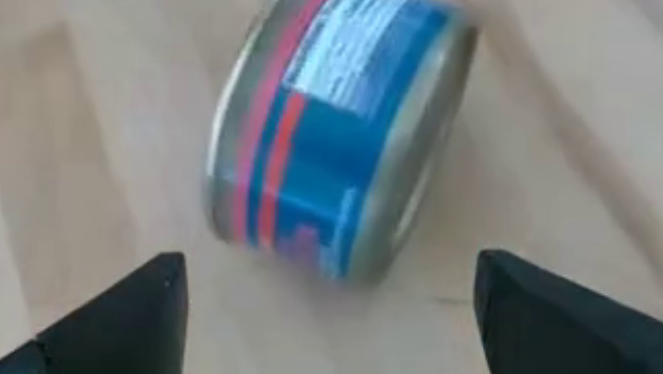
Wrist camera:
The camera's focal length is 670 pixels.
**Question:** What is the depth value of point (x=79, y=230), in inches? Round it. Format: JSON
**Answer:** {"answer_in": 9}

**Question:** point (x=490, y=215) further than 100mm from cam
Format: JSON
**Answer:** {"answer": true}

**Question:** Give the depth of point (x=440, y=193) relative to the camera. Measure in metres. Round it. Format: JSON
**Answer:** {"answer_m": 0.22}

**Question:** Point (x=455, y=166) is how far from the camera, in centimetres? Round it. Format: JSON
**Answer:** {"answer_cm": 22}

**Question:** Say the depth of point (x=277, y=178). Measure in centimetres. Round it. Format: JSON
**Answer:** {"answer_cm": 16}

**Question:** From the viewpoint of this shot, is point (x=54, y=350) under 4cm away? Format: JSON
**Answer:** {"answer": false}

